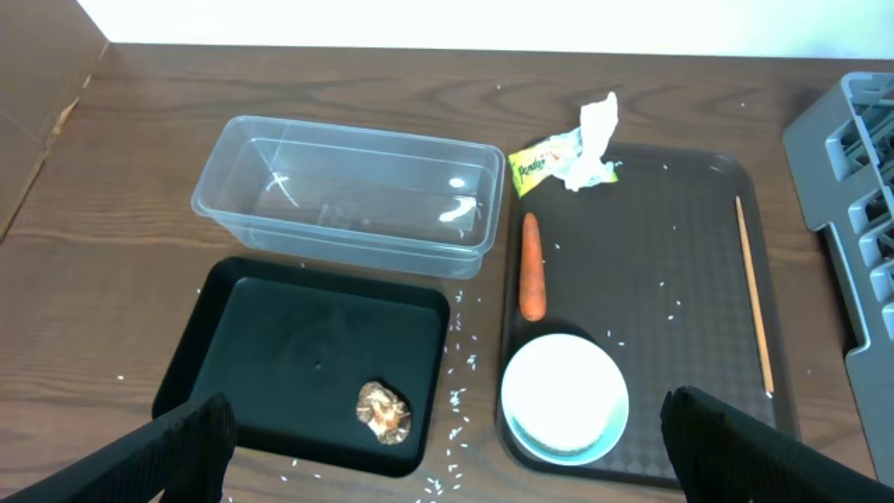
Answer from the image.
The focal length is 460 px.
Measure the sideways offset of the white bowl at pixel (563, 393) from the jaws. Answer in centimetres. Round it.
Answer: right 11
Give the along-axis distance from the fingertip plane to the white bowl at pixel (563, 393). Answer in centimetres. Round it. Just the number.
Answer: 28
